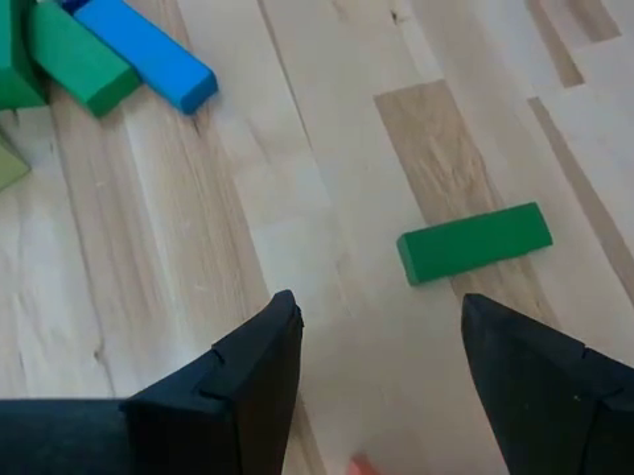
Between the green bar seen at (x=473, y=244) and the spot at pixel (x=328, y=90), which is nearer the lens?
The green bar seen at (x=473, y=244)
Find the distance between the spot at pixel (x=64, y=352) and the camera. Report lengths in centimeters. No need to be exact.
19 centimeters
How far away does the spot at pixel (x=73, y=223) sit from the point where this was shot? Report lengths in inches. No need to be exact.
8 inches
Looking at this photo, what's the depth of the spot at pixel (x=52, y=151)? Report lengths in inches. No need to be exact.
9 inches
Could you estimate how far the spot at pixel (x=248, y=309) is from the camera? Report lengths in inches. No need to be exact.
8 inches
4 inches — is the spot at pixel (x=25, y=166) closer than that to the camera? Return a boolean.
False
